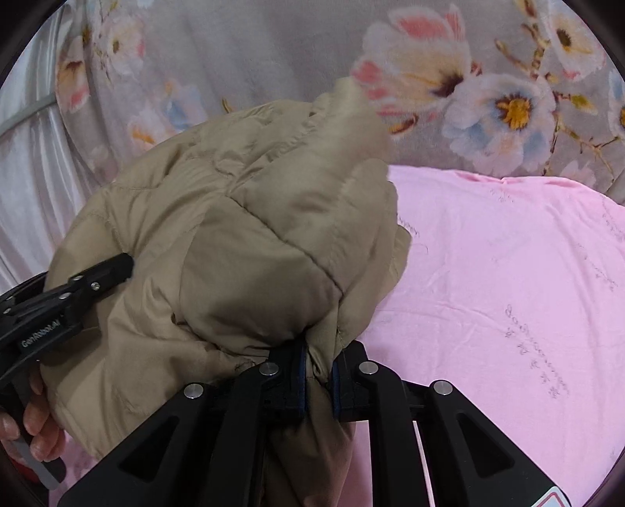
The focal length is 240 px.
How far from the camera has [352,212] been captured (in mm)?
92

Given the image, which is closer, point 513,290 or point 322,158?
point 322,158

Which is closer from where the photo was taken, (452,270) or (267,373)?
(267,373)

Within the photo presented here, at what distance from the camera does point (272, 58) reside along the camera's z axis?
255 millimetres

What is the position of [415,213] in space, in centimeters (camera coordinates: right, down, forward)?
(12.2, -5.8, 26.8)

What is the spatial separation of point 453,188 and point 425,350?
9.57 inches

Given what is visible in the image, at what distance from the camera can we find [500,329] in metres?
0.16

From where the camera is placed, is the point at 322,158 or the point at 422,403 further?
the point at 322,158

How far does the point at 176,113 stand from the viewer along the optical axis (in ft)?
1.16

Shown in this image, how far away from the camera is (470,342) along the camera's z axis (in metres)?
0.16

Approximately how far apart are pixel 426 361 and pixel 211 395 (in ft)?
0.52

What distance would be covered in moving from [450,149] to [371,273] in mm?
346

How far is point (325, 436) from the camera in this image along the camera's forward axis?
0.07m

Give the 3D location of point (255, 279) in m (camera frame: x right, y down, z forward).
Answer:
(-0.020, 0.006, 0.081)

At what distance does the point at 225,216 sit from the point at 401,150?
1.150 ft

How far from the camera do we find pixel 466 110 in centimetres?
25.1

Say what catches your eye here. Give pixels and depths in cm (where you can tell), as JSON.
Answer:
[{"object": "white pleated curtain", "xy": [31, 164]}, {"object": "pink sheet", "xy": [508, 293], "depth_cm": 17.7}]

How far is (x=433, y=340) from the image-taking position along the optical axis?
173 millimetres
